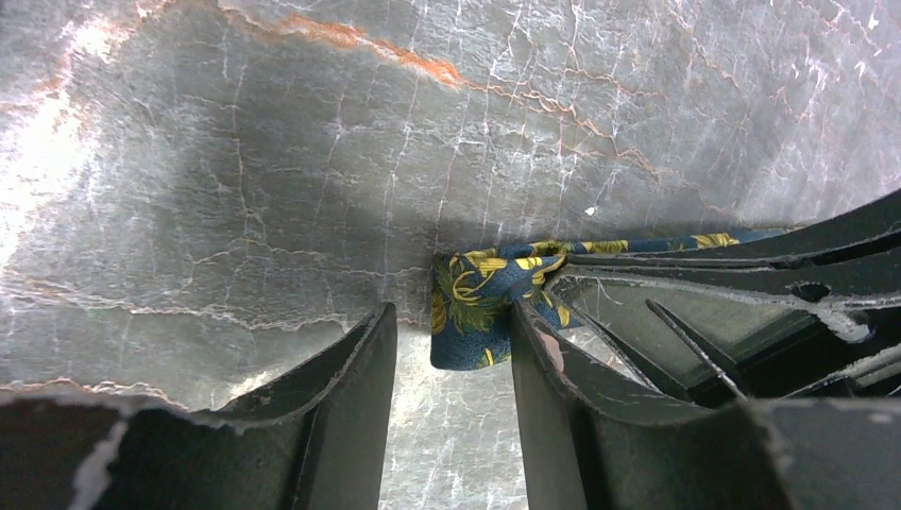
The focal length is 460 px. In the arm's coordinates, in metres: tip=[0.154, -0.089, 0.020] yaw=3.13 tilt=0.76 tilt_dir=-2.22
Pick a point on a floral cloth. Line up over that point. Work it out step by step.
Floral cloth: pixel (482, 278)
Going straight down, the gripper lands at: (449, 312)
Offset right in the image ≈ 0.011 m
Offset up in the image ≈ 0.010 m
Image right, in the arm's axes = (cos(yaw), sin(yaw)) = (cos(3.13), sin(3.13)) = (-1.000, 0.012)
Image up, in the arm's axes = (-sin(yaw), cos(yaw)) = (-0.012, -1.000)
Move = offset right · image right + offset up · image up = 0.011 · (-1.000, 0.012) + 0.010 · (-0.012, -1.000) = (-0.011, -0.010) m
New position = tip + move = (0.154, -0.089) + (-0.011, -0.010) = (0.143, -0.099) m
Length of the move = √((-0.011)² + (-0.010)²) = 0.015 m
Already lined up (within 0.02 m)? 0.015 < 0.02, so yes
